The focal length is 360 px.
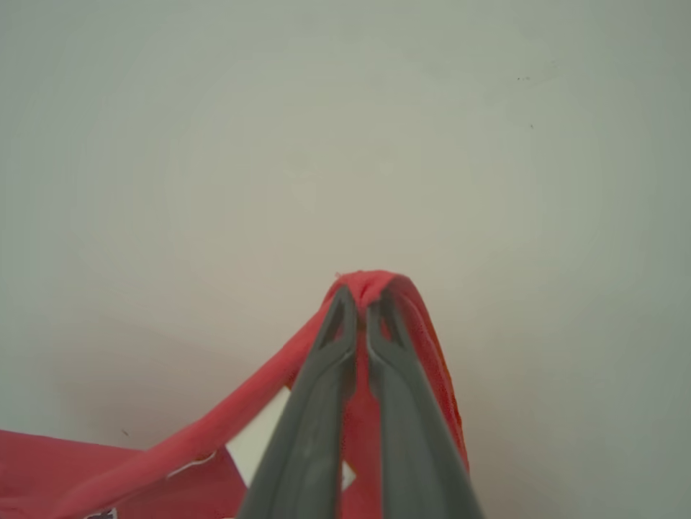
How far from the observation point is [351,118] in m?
0.286

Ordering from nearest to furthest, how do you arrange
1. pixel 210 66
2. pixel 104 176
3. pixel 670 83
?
pixel 670 83 < pixel 210 66 < pixel 104 176

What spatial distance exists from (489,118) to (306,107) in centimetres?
14.2

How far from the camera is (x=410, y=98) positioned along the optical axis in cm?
27.2

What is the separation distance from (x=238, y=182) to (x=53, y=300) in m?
0.288

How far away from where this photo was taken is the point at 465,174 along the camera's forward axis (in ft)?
0.890

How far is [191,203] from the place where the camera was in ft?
1.125

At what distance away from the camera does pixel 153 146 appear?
33.9cm

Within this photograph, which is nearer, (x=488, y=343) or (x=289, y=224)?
(x=488, y=343)

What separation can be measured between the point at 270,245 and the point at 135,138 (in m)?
0.155

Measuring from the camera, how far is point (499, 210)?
267 millimetres

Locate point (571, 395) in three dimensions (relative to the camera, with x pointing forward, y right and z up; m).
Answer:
(0.247, 0.172, -0.103)

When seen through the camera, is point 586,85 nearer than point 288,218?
Yes

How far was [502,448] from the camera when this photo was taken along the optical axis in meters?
0.275

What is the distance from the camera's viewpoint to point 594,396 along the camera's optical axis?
24.2 centimetres

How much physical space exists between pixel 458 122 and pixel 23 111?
41.5cm

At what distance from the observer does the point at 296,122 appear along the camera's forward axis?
0.299 metres

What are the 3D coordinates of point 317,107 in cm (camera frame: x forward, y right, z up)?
(29.2, -2.1, 12.0)

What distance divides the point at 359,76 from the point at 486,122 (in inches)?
4.01

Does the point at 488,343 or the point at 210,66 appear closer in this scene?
the point at 488,343

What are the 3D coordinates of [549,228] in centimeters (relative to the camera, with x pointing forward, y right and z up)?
(25.5, 15.4, 2.3)

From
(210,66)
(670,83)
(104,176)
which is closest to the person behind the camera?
(670,83)

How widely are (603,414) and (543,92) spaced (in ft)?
0.796
